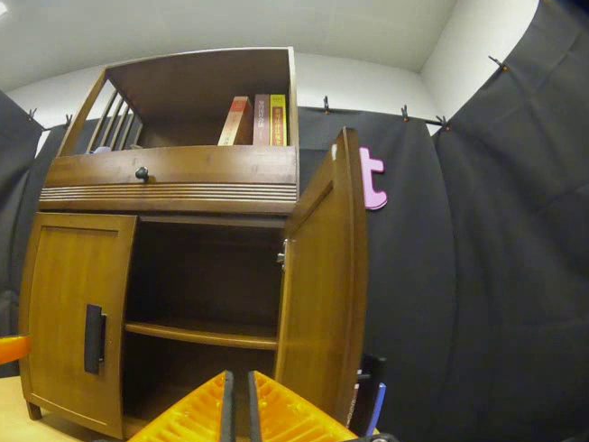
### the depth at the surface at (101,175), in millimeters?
483 mm

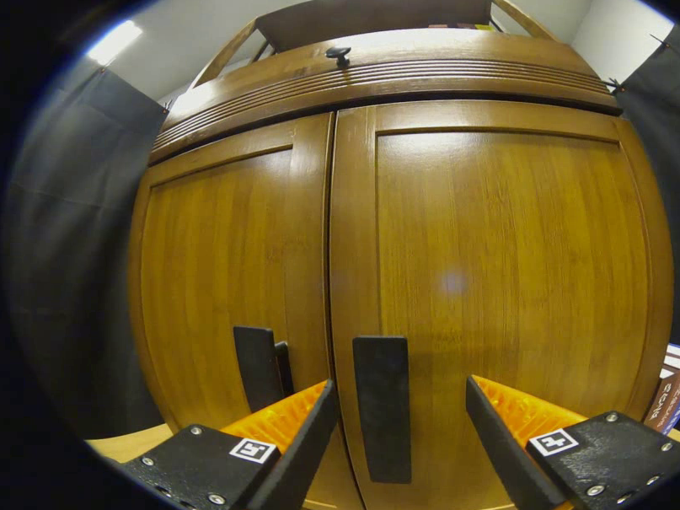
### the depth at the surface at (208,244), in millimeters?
228 mm

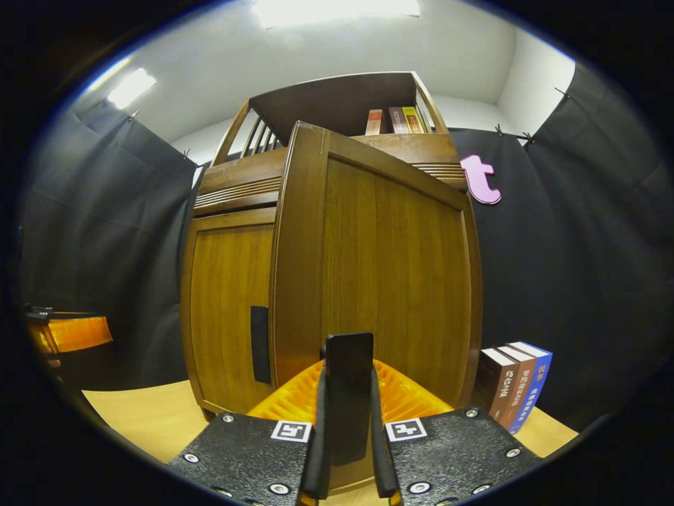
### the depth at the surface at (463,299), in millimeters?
264 mm

